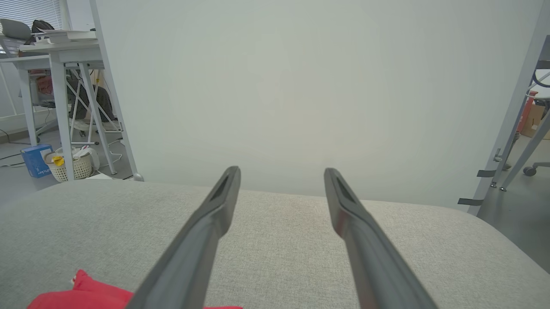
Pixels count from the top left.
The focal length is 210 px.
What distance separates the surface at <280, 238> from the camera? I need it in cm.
33.0 centimetres
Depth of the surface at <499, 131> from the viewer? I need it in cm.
46.2 centimetres
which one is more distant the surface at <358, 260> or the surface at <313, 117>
The surface at <313, 117>
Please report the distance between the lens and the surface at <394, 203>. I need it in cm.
42.6 centimetres
